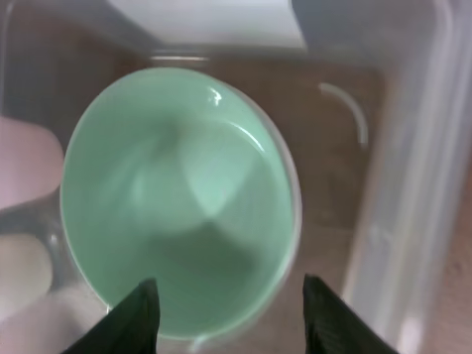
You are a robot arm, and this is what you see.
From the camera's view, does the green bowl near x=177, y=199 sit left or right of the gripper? left
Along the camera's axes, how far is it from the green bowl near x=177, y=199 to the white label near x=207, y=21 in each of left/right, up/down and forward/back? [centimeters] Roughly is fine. right: 2 centimeters, up: 8 centimeters, back: 5 centimeters
